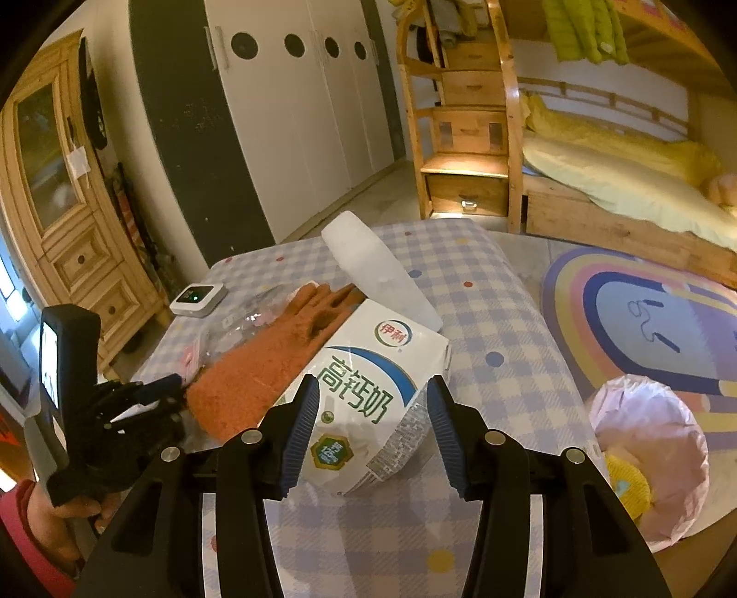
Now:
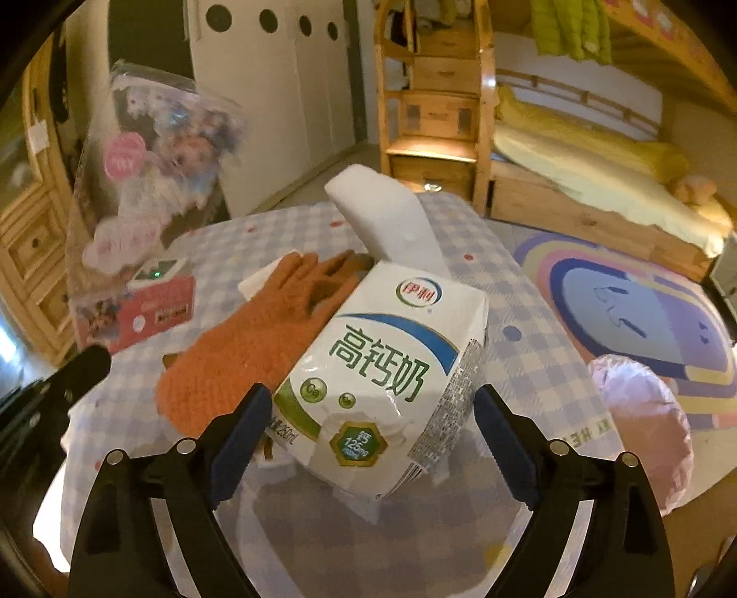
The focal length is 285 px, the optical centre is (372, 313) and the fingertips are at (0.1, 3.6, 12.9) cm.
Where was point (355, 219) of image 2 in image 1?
[338, 265]
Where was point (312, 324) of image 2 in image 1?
[309, 350]
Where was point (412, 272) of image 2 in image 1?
[389, 314]
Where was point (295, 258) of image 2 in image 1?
[311, 289]
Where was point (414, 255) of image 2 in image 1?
[392, 295]
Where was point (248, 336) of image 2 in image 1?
[261, 357]
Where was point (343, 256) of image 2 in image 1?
[348, 289]
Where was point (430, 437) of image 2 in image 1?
[387, 453]
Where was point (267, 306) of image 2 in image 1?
[279, 331]
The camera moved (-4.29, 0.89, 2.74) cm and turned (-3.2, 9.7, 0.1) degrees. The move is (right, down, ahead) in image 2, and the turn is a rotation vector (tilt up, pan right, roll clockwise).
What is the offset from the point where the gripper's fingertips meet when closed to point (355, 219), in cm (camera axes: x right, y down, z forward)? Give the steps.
In image 1: (338, 265)
Lens distortion: small
Without the rotation = (338, 265) rotated by (3.2, -9.7, -0.1) degrees = (287, 246)
Shift in x = 287 − 355 = -68 px
Pixels from centre = 287 − 372 = -85 px
Depth = (focal length × move right − pixels from centre × move ahead) / shift = (285 × (-4.29) − (-85) × 2.74) / (-68) = (-1222.65 − (-232.9)) / (-68) = -989.75 / (-68) = 14.6 cm
Right of the camera ≈ -0.9 cm
Down from the camera ≈ -5.0 cm
From the fingertips = (right, down, depth) − fingertips = (-0.9, -5.0, 14.6) − (0.1, 3.6, 12.9) = (-1.0, -8.6, 1.7) cm
Between the fingers? no
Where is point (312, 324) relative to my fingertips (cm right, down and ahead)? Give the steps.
In image 1: (309, 350)
Lens distortion: small
Without the rotation = (309, 350) rotated by (3.2, -9.7, -0.1) degrees = (256, 336)
Shift in x = 256 − 312 = -56 px
Pixels from centre = 256 − 372 = -116 px
Depth = (focal length × move right − pixels from centre × move ahead) / shift = (285 × (-4.29) − (-116) × 2.74) / (-56) = (-1222.65 − (-317.84)) / (-56) = -904.81 / (-56) = 16.2 cm
Right of the camera = (x − centre x) × depth / focal length = (312 − 372) × 16.2 / 285 = -3.4 cm
Down from the camera = (y − centre y) × depth / focal length = (324 − 313) × 16.2 / 285 = 0.6 cm
From the fingertips = (right, down, depth) − fingertips = (-3.4, 0.6, 16.2) − (0.1, 3.6, 12.9) = (-3.5, -3.0, 3.3) cm
Between the fingers? no
